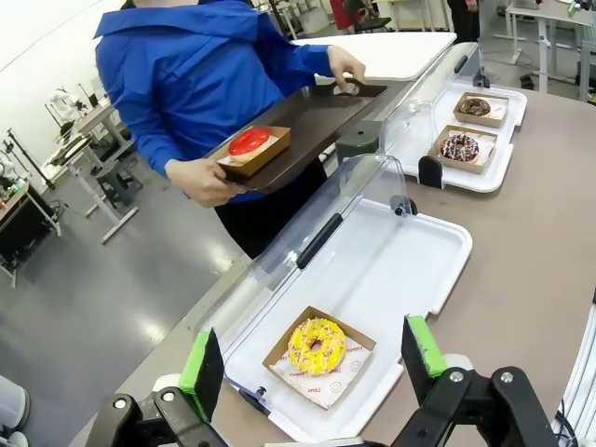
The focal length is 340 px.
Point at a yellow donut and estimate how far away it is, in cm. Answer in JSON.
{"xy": [318, 362], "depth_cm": 49.3}
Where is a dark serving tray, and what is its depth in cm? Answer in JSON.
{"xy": [315, 112], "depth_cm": 74.4}
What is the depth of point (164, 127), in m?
0.76
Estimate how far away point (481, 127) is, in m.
0.77
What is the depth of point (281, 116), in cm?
77.5
